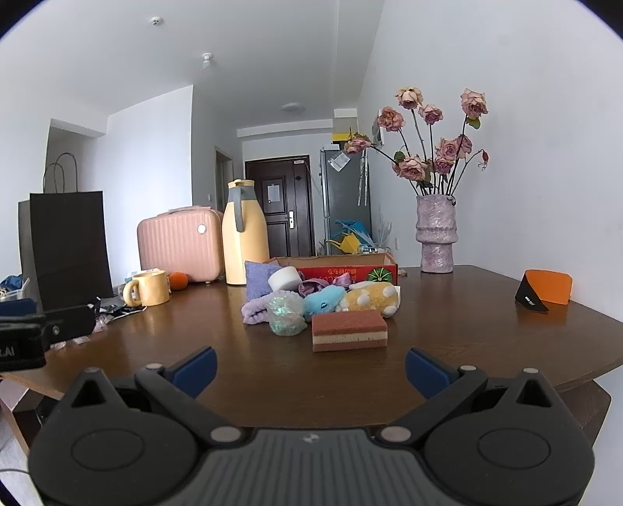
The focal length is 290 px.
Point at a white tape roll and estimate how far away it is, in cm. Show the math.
Position in the image: (284, 278)
Endpoints: (271, 288), (298, 274)
Span in the image = sqrt((298 - 271)^2 + (288 - 274)^2) = 30 px
True span ≈ 5.7 cm
Distance from the camera = focal length * true span / span in the image = 290 * 5.7 / 30 = 55.1 cm
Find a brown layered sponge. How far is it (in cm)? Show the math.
Position in the image: (349, 330)
Endpoints: (312, 333), (386, 327)
Span in the image = sqrt((386 - 312)^2 + (333 - 327)^2) = 74 px
True span ≈ 9.8 cm
Distance from the camera = focal length * true span / span in the image = 290 * 9.8 / 74 = 38.4 cm
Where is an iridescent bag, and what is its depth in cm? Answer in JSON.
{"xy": [286, 313], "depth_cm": 42.7}
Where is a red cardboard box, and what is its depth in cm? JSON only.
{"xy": [343, 269], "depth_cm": 60.8}
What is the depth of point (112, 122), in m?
2.723
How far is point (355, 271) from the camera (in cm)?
60.7
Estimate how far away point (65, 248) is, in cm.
52.0
